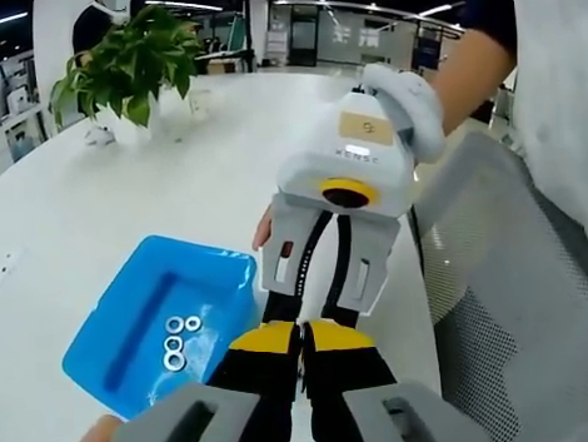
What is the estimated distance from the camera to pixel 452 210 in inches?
12.26

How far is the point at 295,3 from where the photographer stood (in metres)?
4.49

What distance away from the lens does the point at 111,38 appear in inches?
15.74

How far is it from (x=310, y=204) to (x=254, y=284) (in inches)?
5.50

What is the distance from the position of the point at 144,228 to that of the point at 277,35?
640.4 centimetres

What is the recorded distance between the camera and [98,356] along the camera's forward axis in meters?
0.16

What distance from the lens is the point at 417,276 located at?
280mm

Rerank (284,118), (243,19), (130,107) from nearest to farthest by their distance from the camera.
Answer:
(130,107) → (284,118) → (243,19)

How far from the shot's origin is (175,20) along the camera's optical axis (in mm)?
433

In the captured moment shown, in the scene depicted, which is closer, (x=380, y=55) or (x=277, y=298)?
(x=277, y=298)

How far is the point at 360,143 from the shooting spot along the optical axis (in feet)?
0.36

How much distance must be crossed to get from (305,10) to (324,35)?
2.532 ft

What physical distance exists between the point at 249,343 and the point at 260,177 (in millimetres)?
378

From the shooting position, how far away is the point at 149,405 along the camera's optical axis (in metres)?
0.15

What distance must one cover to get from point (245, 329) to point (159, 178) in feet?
1.11

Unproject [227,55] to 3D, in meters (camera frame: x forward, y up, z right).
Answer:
(1.377, 1.022, -0.426)

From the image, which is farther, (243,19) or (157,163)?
(243,19)

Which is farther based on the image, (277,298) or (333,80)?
(333,80)

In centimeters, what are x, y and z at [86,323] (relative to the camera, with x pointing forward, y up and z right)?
(15.4, -8.7, -16.8)

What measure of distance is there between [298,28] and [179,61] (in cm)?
601.4

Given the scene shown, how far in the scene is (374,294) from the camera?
0.520 ft

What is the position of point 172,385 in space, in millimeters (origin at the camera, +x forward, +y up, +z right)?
(173, -139, -102)

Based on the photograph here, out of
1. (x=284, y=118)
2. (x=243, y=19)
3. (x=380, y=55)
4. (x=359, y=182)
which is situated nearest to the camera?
(x=359, y=182)
